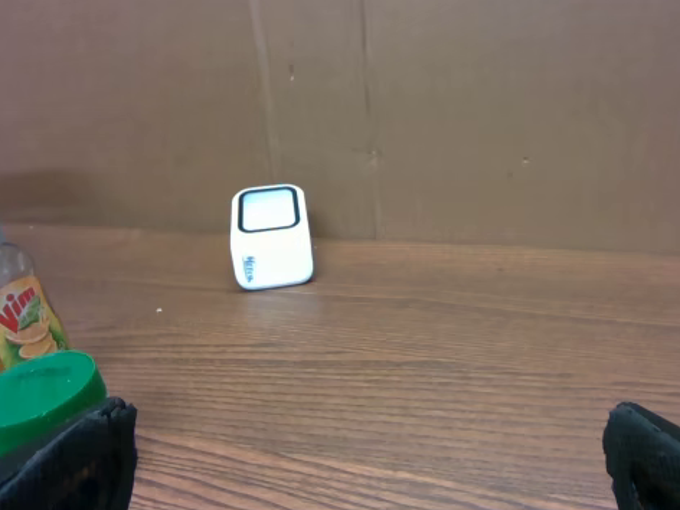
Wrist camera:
<question>Check whether the spot at pixel (370, 98) lies at a greater depth than the spot at pixel (391, 383).</question>
<answer>yep</answer>
<question>What is the distance between the camera and the spot at pixel (535, 159)? Tell me briefly.</question>
<answer>Around 54.4 cm.</answer>
<question>Tell me the distance from the viewpoint to the spot at pixel (170, 477). Tell me briefly.</question>
<answer>Somewhere near 32.2 cm.</answer>
